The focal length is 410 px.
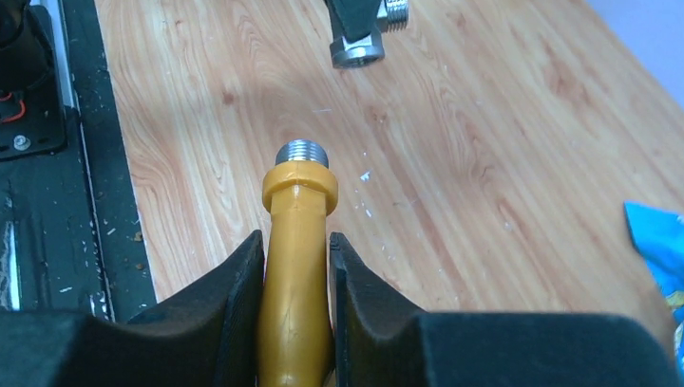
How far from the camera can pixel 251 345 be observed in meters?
0.103

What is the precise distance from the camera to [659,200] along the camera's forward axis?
503 mm

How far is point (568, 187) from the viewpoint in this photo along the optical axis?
48.4 cm

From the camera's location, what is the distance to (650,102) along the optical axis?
580mm

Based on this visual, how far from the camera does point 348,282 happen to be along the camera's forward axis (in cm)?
9.7

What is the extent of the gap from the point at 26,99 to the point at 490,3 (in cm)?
61.3

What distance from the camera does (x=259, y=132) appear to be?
1.419 ft

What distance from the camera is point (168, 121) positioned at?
41.6 cm

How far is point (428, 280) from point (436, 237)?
0.046m

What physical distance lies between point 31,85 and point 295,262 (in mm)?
414

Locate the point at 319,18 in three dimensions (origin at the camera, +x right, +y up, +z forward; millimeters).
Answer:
(-30, 230, 530)

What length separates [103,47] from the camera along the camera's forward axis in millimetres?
449

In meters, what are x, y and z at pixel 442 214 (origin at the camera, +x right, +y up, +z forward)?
(0.103, -0.022, 0.432)

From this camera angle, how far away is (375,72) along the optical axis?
1.656ft

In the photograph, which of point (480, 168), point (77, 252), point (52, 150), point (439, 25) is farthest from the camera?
point (439, 25)

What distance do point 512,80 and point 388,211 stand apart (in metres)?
0.275

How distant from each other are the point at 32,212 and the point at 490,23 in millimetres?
607

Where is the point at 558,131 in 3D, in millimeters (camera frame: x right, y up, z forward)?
(267, 77, 521)

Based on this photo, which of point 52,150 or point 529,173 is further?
point 529,173

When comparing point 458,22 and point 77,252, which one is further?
point 458,22

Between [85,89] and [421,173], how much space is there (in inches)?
14.96

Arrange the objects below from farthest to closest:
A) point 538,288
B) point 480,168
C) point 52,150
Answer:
point 480,168
point 538,288
point 52,150

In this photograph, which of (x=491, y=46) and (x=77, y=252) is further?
(x=491, y=46)
